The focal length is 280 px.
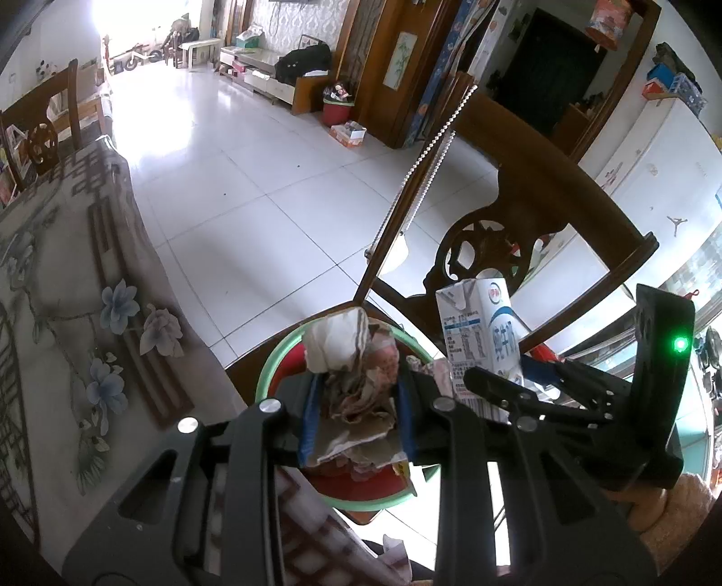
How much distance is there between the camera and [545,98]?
2.12 metres

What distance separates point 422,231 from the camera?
1.56 m

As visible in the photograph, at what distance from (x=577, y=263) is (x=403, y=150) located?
1.62m

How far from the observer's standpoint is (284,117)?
198.5 cm

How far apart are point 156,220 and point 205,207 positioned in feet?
0.95

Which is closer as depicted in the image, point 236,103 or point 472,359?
point 472,359

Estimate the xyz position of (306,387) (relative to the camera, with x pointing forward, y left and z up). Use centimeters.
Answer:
(9.0, 1.8, -3.6)

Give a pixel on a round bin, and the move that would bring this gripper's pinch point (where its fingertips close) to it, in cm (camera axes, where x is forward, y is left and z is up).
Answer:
(271, 361), offset (16.6, 9.9, -5.4)

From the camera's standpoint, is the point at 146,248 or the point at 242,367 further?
the point at 242,367

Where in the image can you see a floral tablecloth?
(68, 316)

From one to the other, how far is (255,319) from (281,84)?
2093 mm

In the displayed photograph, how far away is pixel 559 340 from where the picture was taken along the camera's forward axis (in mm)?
1271

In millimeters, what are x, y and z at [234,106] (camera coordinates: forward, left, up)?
(1991, 1141, 1627)

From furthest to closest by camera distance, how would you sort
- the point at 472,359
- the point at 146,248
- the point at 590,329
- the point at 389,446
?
the point at 590,329, the point at 146,248, the point at 472,359, the point at 389,446

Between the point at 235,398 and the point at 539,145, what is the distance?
496mm

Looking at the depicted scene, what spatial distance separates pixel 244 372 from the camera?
1.448ft

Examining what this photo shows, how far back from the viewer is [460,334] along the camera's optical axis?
183 mm

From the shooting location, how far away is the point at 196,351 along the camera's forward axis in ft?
0.75

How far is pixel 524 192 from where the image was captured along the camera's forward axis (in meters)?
0.36

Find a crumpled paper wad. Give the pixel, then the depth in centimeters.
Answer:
(357, 361), 10.0 centimeters
